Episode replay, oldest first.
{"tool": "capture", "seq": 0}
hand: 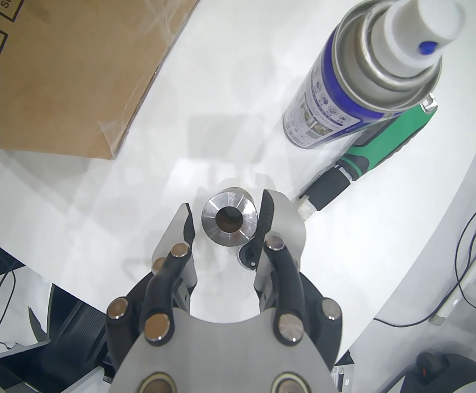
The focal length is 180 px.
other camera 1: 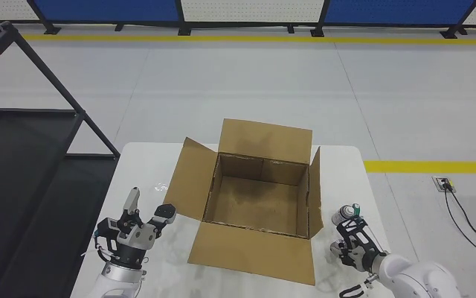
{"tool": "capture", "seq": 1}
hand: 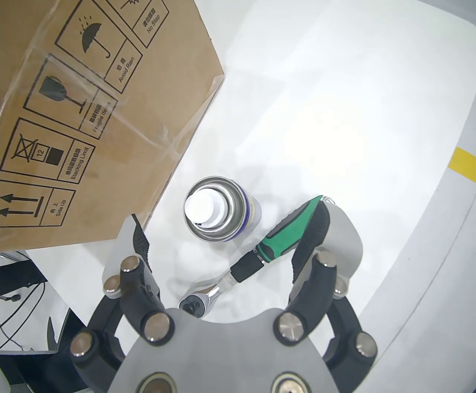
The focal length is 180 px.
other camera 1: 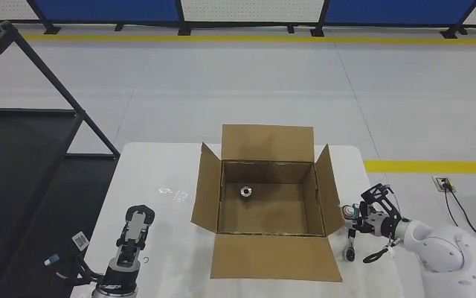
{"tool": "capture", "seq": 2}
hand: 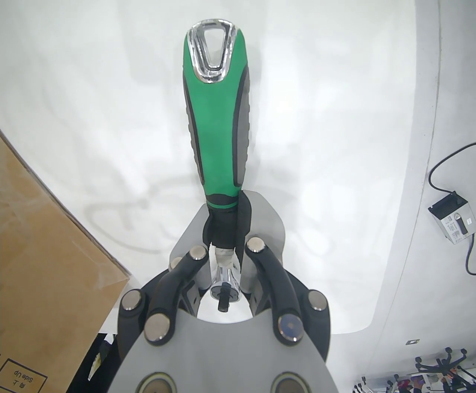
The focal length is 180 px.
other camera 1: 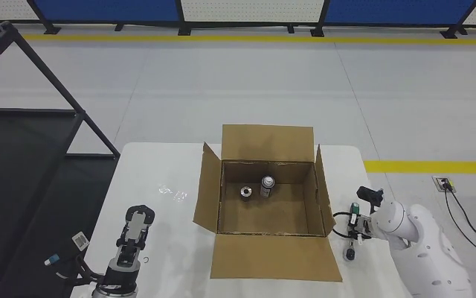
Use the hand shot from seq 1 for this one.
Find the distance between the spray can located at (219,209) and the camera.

roughly 96 millimeters

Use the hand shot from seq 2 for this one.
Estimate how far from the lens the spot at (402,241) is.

roughly 915 millimeters

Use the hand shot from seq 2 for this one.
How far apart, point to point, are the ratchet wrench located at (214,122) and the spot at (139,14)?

roughly 67 millimeters

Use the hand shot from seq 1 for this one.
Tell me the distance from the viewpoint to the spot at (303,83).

roughly 194 millimeters

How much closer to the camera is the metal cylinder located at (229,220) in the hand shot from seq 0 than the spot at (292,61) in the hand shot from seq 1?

79 millimeters

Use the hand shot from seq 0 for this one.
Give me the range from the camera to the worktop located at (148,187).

roughly 174 millimeters

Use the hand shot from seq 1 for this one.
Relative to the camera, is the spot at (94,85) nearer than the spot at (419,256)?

yes

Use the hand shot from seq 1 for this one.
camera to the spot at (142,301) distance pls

roughly 67 millimeters

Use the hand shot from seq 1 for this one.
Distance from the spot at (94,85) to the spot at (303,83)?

roughly 198 millimeters

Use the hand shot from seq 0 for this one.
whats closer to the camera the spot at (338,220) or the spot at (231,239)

the spot at (231,239)

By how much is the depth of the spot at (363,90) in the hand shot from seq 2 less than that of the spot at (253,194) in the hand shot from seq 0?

81 millimeters

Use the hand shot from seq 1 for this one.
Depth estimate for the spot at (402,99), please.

roughly 168 millimeters

